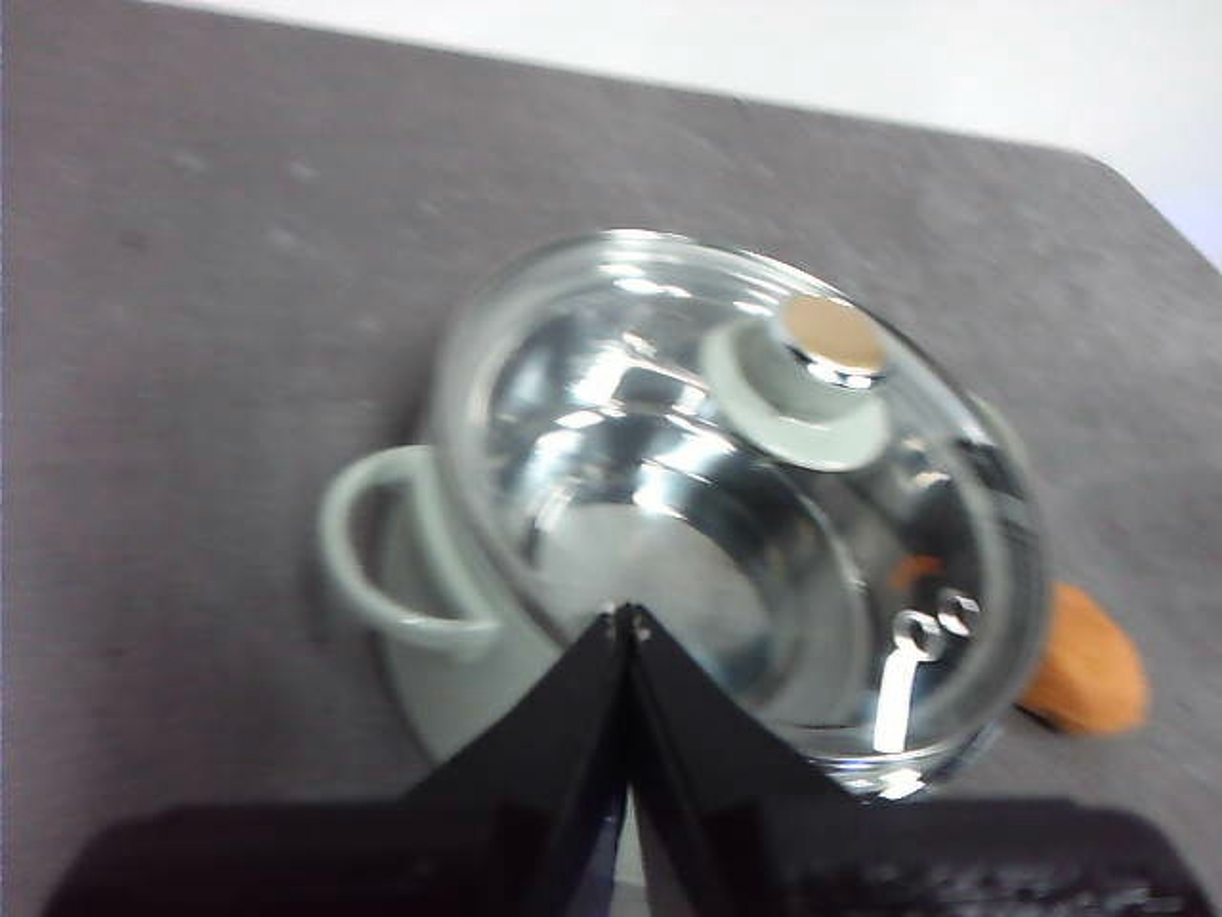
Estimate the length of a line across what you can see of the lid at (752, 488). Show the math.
Actual size ≈ 23.8 cm
Edge pixels: (448, 346), (1041, 624)
Apparent size = √((1041 - 448)² + (624 - 346)²) = 655 px
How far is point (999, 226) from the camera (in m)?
0.844
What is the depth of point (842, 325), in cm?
28.9
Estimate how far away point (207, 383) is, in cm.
42.7
